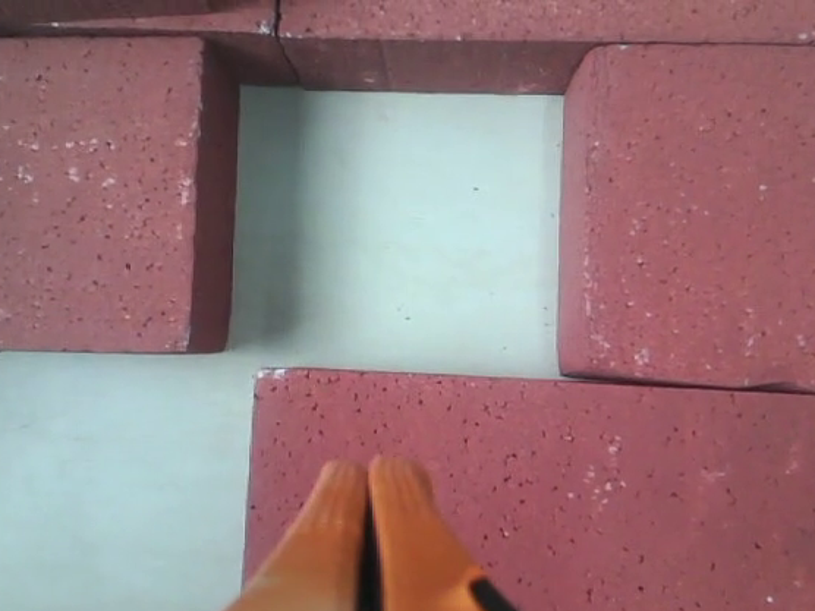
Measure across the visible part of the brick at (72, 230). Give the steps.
Actual size ≈ 11.6 cm
Edge pixels: (72, 40), (72, 349)
Size in pixels = 349 - 40 = 309 px
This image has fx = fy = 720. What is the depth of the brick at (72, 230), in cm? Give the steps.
Distance = focal length × actual size / size in pixels = 720 × 11.6 / 309 = 27.0 cm
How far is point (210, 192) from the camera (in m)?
0.28
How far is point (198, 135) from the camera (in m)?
0.27
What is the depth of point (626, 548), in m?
0.24
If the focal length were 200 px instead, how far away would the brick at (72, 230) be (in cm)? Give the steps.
Distance = focal length × actual size / size in pixels = 200 × 11.6 / 309 = 7.5 cm
